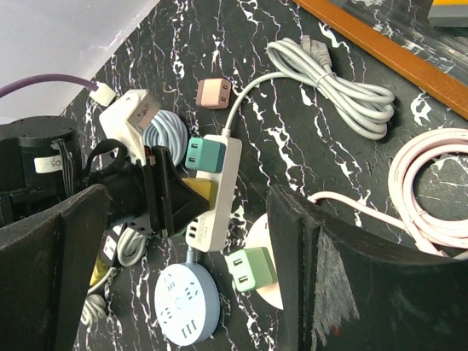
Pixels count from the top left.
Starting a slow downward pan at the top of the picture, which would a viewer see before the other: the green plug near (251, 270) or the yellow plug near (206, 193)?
the yellow plug
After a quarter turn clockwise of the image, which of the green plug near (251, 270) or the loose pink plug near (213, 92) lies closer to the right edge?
the loose pink plug
